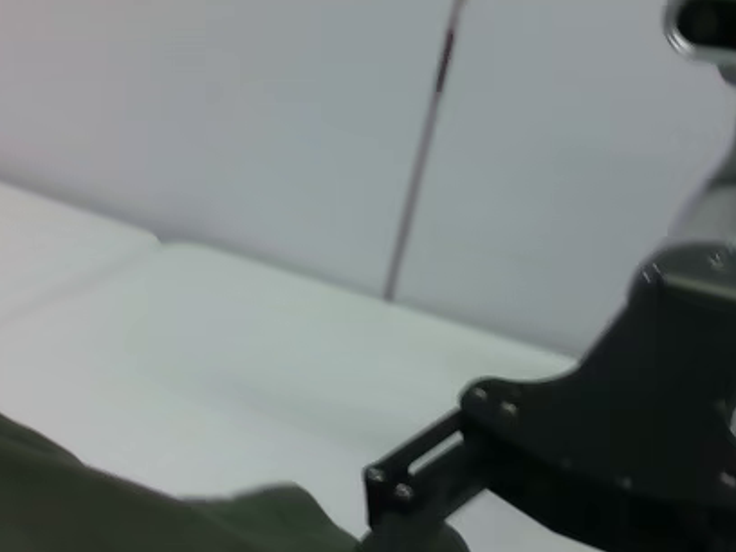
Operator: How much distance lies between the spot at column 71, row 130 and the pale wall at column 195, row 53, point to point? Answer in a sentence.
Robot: The spot at column 71, row 130 and the pale wall at column 195, row 53 sit about 12.6 centimeters from each other.
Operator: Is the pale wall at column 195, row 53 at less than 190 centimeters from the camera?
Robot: yes
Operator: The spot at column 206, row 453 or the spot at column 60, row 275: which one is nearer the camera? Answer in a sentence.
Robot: Between the spot at column 206, row 453 and the spot at column 60, row 275, the lens is nearest to the spot at column 206, row 453.
